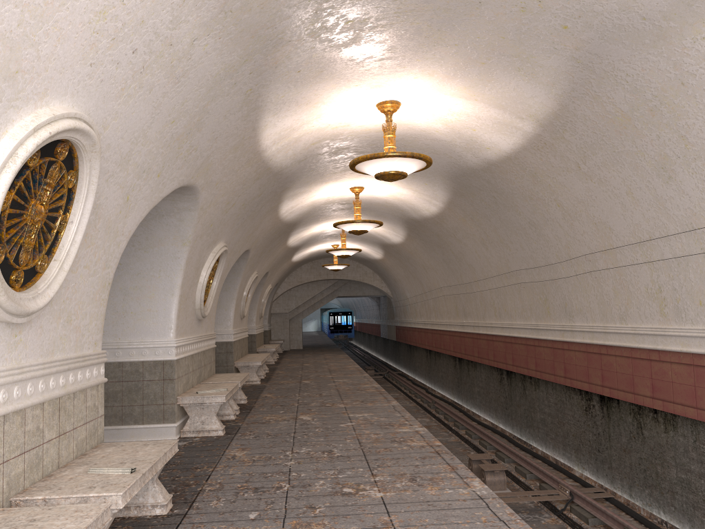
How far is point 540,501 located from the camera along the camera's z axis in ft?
27.0

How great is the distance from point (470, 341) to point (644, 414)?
294 inches

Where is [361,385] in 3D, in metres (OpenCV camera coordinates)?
(0.19, 2.53, 12.80)

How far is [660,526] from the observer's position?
6.90m

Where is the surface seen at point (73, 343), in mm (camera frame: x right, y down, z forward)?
(-1985, 560, 4340)

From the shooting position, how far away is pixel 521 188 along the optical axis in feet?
28.6

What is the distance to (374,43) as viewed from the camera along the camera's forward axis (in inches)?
224

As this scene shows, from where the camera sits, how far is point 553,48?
5.44 meters

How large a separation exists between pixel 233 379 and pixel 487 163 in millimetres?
5109

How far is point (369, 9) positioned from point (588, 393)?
638 cm

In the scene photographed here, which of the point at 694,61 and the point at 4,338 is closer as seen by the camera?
the point at 4,338

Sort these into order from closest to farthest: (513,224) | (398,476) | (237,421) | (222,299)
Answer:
(398,476) → (237,421) → (513,224) → (222,299)

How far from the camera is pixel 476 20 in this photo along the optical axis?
5315mm

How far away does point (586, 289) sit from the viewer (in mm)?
8450

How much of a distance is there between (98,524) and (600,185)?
6109 mm

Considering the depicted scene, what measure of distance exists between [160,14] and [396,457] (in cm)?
461

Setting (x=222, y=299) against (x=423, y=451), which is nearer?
(x=423, y=451)

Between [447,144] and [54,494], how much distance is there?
6.83 m

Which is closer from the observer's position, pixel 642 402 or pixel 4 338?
pixel 4 338

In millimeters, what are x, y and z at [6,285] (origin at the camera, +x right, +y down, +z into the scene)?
(-1794, 109, 3166)

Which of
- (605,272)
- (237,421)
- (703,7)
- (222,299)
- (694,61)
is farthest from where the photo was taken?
(222,299)

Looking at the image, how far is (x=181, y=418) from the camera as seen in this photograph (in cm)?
792

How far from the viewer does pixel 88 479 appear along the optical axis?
3719 millimetres
